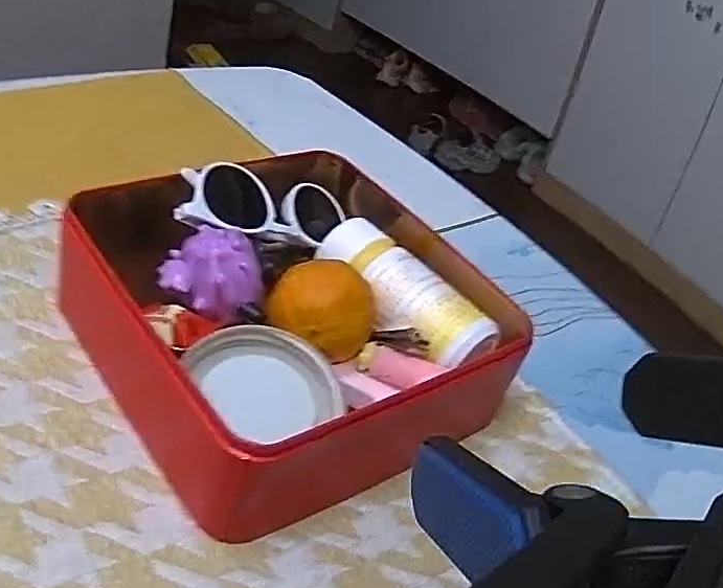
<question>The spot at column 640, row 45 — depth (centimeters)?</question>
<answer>196.0 centimeters.</answer>
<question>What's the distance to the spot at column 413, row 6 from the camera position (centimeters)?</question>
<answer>251.6 centimeters.</answer>
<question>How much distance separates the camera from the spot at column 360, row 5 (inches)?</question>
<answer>106.1 inches.</answer>
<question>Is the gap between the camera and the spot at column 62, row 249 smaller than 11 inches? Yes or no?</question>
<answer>No.</answer>
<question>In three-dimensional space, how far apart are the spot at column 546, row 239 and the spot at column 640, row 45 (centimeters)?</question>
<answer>59.6 centimeters.</answer>
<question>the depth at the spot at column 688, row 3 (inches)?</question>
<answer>71.8 inches.</answer>
